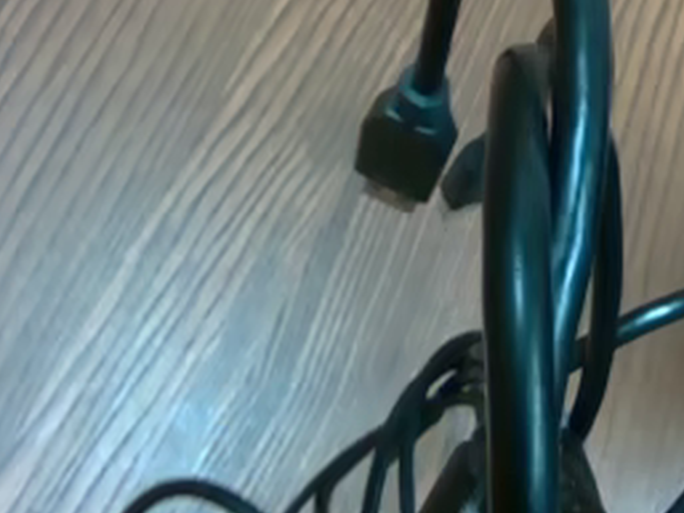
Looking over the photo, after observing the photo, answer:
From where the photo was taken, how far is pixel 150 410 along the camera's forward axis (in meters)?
0.402

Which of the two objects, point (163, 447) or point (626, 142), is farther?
point (626, 142)

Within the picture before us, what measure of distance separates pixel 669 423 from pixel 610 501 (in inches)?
1.89

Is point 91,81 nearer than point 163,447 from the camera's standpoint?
No

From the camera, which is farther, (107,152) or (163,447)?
(107,152)

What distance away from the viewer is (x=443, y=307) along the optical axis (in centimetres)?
42.1

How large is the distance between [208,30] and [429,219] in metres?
0.147

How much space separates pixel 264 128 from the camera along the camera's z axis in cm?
44.1

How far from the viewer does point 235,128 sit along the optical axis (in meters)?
0.440

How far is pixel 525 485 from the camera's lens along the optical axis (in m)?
0.076

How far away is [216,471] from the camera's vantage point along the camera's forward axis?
39.7 cm

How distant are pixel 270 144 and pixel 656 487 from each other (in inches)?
9.85

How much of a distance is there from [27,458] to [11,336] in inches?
2.04

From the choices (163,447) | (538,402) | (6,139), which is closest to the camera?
(538,402)

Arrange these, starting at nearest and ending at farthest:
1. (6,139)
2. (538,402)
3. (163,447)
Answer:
(538,402) → (163,447) → (6,139)

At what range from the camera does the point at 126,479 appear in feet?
1.294

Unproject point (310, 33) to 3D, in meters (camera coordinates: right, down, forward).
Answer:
(-0.016, -0.117, 0.457)

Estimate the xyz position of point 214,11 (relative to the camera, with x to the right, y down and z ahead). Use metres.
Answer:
(-0.063, -0.126, 0.457)

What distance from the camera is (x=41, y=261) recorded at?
417 millimetres

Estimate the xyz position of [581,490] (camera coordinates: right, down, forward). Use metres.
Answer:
(0.023, 0.022, 0.081)

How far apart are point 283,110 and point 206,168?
0.156ft

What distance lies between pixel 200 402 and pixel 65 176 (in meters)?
0.122

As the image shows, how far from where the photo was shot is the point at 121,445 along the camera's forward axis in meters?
0.398
